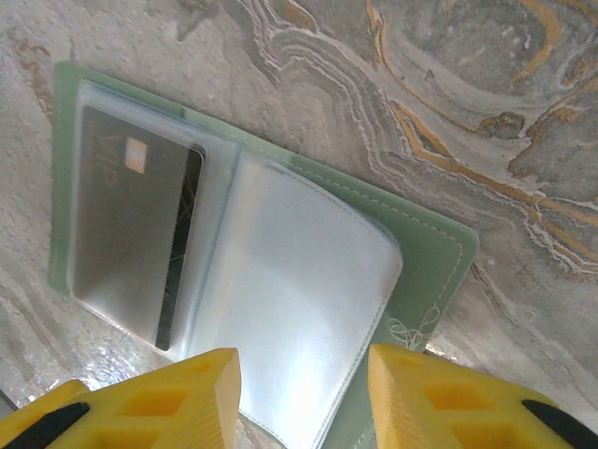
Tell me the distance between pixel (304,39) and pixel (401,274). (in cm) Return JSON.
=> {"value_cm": 7.4}
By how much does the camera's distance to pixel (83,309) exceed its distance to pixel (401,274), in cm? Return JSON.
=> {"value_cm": 7.1}
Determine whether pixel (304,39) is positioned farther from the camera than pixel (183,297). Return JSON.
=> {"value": false}
